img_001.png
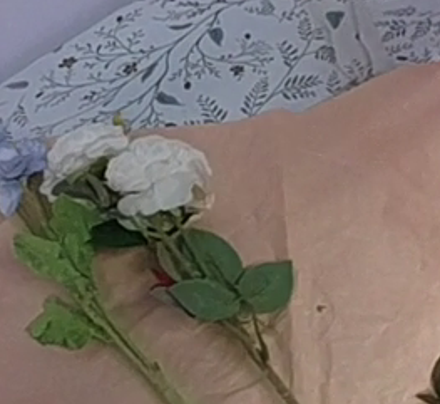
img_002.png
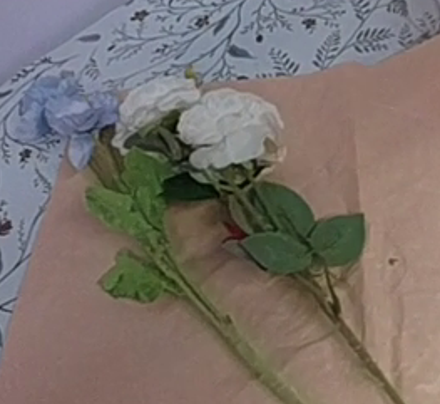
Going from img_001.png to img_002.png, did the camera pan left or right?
left
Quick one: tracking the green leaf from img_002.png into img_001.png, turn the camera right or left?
left
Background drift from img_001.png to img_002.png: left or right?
right
